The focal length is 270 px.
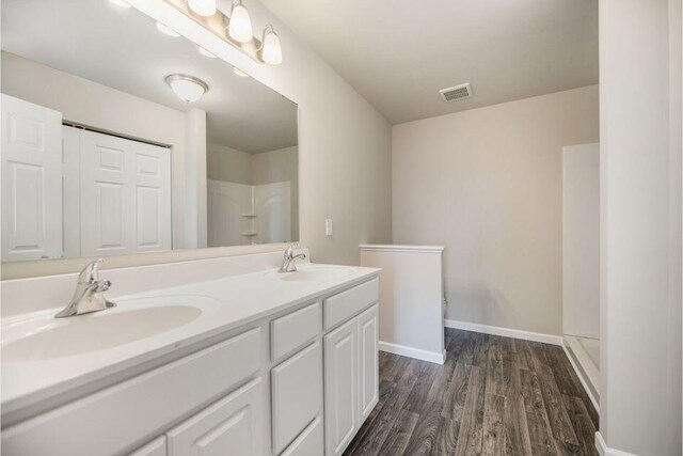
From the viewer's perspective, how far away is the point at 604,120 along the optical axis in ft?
4.21

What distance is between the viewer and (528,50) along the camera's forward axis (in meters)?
2.00

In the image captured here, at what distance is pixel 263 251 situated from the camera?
1603 millimetres

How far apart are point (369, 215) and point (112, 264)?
2.14 metres

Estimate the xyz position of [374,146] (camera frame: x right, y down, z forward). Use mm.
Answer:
(347, -865, 2928)

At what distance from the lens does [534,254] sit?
2.70 meters

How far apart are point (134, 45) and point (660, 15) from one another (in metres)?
2.19

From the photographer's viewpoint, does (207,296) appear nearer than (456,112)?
Yes

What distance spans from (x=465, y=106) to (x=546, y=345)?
248 centimetres

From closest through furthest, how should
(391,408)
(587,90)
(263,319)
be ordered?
(263,319), (391,408), (587,90)

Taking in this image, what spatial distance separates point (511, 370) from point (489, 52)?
2408mm

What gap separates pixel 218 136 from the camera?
1392 millimetres

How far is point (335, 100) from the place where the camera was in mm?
2244

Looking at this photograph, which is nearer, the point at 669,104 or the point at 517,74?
the point at 669,104

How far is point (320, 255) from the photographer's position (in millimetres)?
2025

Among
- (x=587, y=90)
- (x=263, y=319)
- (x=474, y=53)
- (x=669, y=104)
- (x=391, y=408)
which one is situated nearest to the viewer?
(x=263, y=319)

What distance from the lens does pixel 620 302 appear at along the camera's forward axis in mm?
1242

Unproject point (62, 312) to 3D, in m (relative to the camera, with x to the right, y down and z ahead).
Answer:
(-0.78, 0.24, 0.77)

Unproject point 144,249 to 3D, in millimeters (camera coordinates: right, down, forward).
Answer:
(-775, 84, 1080)

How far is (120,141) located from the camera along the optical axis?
1020 millimetres

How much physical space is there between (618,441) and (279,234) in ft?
6.43

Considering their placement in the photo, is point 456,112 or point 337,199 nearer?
point 337,199

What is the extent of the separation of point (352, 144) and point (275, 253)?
4.35ft
